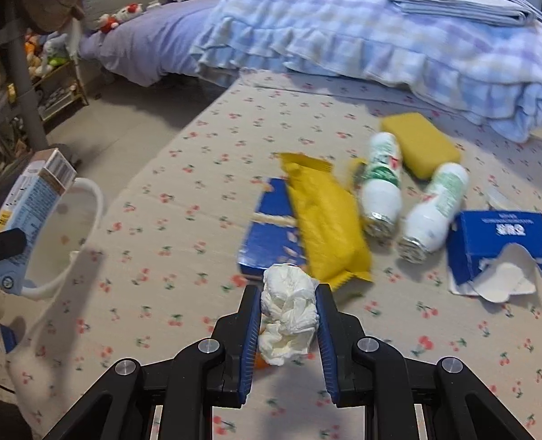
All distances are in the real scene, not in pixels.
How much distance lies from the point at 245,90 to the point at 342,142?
0.650 feet

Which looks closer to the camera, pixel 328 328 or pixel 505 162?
pixel 328 328

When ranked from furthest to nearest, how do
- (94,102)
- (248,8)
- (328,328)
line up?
(94,102) > (248,8) > (328,328)

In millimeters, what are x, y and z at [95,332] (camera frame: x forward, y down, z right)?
(194, 97, -154)

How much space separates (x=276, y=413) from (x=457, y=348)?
0.139 metres

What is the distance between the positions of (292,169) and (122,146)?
953 millimetres

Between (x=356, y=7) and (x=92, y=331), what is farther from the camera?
(x=356, y=7)

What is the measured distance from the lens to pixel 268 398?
158mm

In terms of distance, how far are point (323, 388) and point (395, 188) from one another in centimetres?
16.4

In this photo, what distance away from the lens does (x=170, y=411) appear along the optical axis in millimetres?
49

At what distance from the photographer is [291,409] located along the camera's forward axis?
15.2 centimetres

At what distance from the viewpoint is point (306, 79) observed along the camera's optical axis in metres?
0.395

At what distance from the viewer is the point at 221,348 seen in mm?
73

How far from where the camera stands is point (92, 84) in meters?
1.411

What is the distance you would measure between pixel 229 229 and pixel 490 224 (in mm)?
231

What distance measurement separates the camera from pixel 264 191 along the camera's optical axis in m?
0.236

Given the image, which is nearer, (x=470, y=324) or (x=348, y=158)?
(x=470, y=324)

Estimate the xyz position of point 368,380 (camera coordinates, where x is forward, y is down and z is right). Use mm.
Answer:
(62, 43, 25)

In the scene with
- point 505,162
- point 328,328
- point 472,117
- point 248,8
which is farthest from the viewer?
point 248,8

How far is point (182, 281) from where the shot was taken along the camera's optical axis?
22.0 centimetres

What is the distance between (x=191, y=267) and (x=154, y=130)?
91.6cm

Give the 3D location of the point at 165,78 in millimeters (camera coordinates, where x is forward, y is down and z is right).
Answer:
(1162, -680, -521)

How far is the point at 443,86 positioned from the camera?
27.3cm
